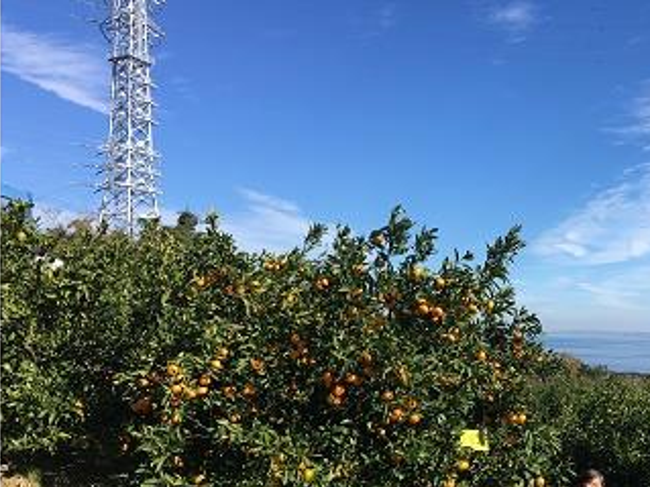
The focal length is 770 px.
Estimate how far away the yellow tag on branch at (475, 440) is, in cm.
645.7
